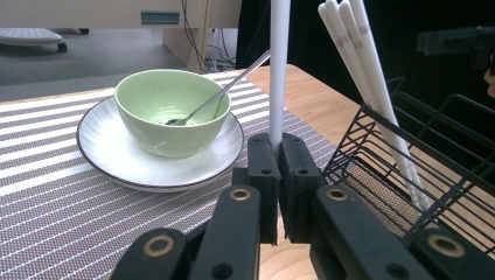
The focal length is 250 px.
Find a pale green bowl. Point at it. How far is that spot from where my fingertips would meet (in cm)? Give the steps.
Where the fingertips would meet: pixel (271, 154), depth ≈ 11.2 cm
Pale green bowl: pixel (159, 95), depth ≈ 31.4 cm
Forward = object depth - fingertip depth = 31.4 - 11.2 = 20.2 cm
Right of the fingertips ≈ -12.0 cm
Down from the fingertips ≈ -6.2 cm
Straight-line distance = √(forward² + right² + down²) = √(20.2² + (-12.0)² + (-6.2)²) = 24.3 cm
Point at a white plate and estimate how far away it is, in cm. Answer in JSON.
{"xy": [148, 172], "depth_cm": 26.8}
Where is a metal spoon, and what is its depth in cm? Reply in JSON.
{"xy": [262, 60], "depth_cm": 30.2}
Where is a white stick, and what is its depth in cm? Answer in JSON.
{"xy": [279, 91], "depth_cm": 9.6}
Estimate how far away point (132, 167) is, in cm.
26.8
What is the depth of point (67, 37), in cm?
172.4
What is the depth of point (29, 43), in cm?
142.0
